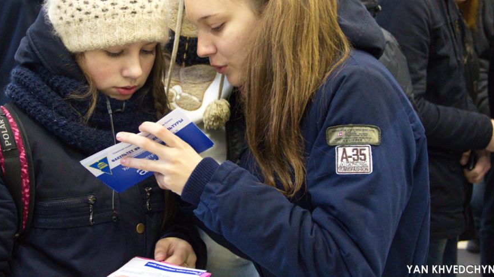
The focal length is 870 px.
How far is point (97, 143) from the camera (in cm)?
156.8
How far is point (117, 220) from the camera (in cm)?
157.2
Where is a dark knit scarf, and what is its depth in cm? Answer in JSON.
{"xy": [70, 111], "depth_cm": 157.6}
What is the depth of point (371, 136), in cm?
137.1
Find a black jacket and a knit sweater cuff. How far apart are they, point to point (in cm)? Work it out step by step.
Black jacket: pixel (433, 75), depth ≈ 223.1 cm
Knit sweater cuff: pixel (199, 180), depth ≈ 142.4 cm
Offset across the image ≈ 61.8 cm
Depth offset = 223.1 - 142.4 = 80.7 cm
Distance = √(offset across the image² + depth offset²) = √(61.8² + 80.7²) = 101.6 cm
